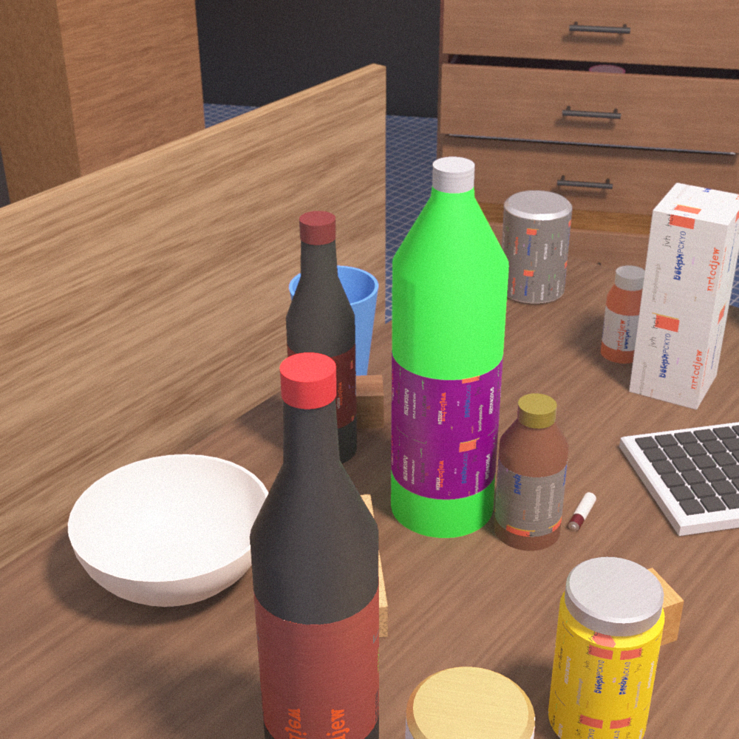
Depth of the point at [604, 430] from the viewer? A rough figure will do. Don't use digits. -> one hundred ten centimetres
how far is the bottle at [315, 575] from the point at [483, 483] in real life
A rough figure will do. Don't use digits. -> thirty-three centimetres
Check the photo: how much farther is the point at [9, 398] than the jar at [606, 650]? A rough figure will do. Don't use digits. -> forty-five centimetres
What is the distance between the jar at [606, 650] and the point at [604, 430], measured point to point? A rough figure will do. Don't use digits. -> forty centimetres
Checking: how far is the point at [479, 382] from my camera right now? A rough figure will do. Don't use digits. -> ninety centimetres
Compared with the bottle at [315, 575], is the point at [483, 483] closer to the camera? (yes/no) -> no
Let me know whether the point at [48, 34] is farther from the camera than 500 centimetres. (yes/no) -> no
